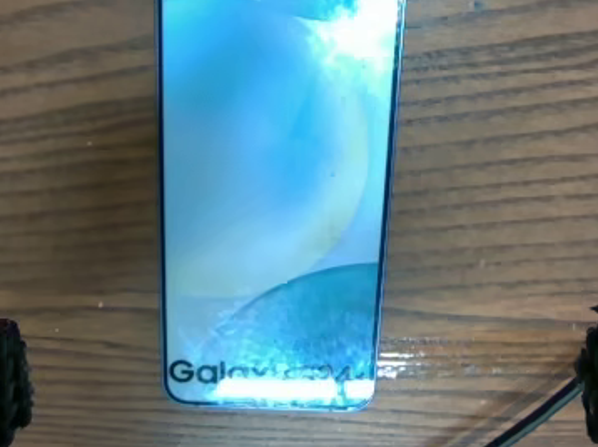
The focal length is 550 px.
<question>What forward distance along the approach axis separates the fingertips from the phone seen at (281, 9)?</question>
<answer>About 95 millimeters along the axis.</answer>
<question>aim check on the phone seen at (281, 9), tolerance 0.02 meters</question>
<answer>No</answer>
